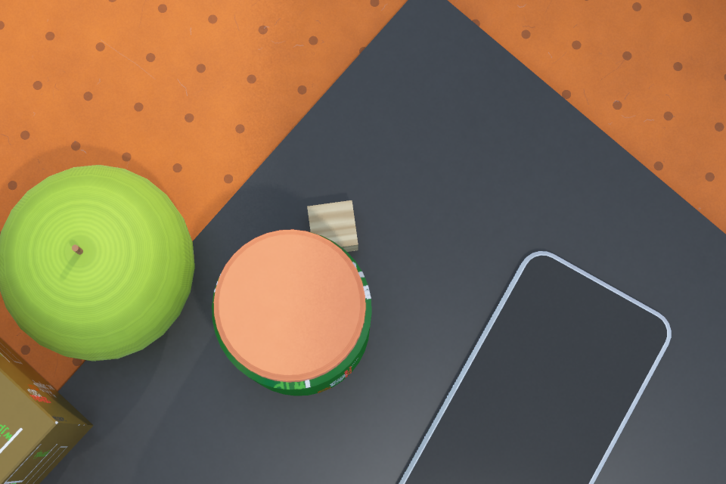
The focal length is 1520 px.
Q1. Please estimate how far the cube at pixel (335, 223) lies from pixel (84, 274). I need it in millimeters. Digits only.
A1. 112

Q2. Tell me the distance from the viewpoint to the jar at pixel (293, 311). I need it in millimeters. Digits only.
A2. 552

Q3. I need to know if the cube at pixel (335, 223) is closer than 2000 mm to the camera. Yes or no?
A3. yes

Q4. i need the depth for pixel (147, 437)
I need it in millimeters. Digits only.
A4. 645

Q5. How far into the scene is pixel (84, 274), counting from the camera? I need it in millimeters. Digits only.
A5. 581

